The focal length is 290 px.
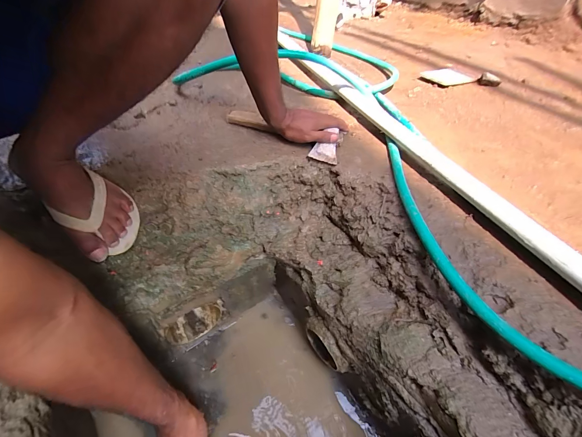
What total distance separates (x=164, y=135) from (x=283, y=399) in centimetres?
59.6

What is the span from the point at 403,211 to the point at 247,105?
1.583ft

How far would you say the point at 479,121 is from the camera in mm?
687

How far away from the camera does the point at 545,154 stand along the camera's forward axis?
0.58 metres

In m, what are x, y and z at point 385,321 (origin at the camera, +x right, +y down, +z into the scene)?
(0.142, 0.156, 0.439)

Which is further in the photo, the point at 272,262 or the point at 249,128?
the point at 249,128

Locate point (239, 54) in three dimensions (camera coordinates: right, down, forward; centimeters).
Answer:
(-8.6, -27.4, 48.8)

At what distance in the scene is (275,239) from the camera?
55.6 centimetres

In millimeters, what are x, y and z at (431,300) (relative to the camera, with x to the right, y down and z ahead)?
(202, 117, 420)

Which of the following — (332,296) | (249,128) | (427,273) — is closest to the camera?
(427,273)

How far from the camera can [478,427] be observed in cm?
33.3

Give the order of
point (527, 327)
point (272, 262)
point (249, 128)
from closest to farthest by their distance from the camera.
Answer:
1. point (527, 327)
2. point (272, 262)
3. point (249, 128)

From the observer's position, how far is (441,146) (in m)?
0.60

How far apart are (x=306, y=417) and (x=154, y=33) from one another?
640 millimetres

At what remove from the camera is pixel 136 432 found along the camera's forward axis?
0.51 meters

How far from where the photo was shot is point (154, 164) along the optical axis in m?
0.56

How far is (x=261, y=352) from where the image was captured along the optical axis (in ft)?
2.05

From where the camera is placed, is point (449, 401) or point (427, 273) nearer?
point (449, 401)

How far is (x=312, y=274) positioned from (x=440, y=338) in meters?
0.22

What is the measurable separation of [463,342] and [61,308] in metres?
0.46

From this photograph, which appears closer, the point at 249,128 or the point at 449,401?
the point at 449,401

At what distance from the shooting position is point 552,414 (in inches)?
12.40

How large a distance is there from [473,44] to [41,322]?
1.44m
